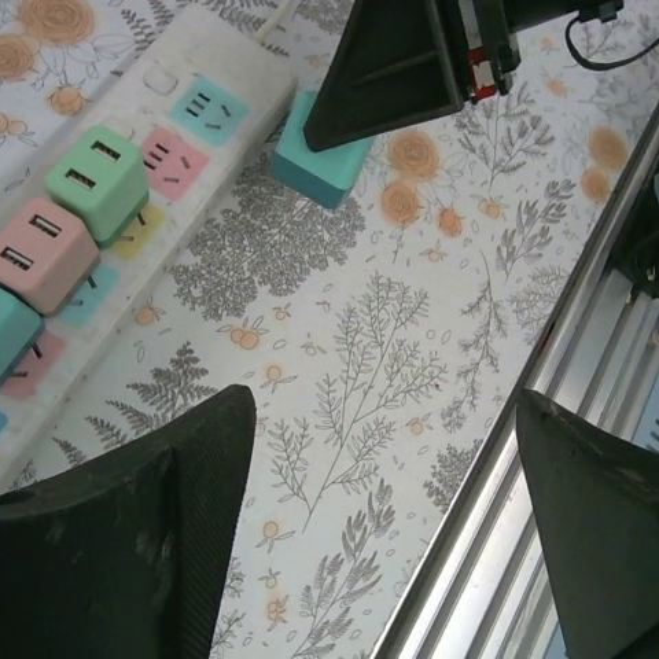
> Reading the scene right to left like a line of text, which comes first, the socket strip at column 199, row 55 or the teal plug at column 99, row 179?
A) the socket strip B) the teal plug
A
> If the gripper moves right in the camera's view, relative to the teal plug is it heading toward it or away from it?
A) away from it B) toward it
A
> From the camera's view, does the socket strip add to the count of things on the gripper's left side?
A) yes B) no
A
